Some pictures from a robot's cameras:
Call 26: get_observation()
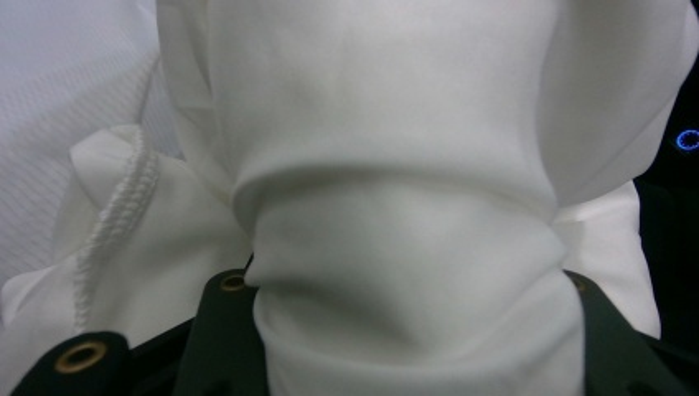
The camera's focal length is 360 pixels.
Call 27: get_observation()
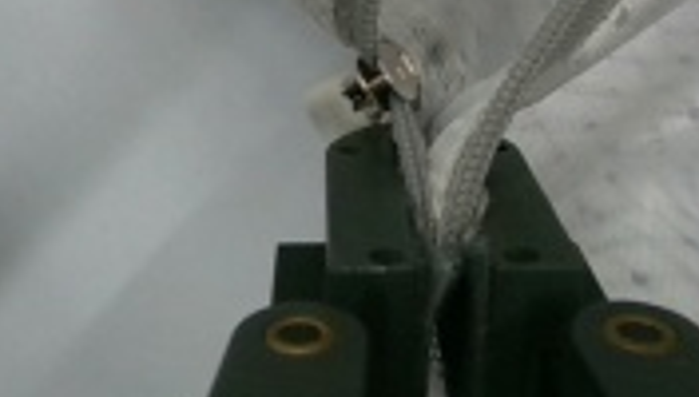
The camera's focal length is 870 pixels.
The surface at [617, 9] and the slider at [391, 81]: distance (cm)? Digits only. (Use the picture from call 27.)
3.4

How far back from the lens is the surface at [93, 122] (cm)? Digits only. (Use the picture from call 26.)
35.2

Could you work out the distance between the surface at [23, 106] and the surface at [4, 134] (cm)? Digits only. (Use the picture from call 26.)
3.8

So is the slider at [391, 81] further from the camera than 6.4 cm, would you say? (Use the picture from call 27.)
Yep

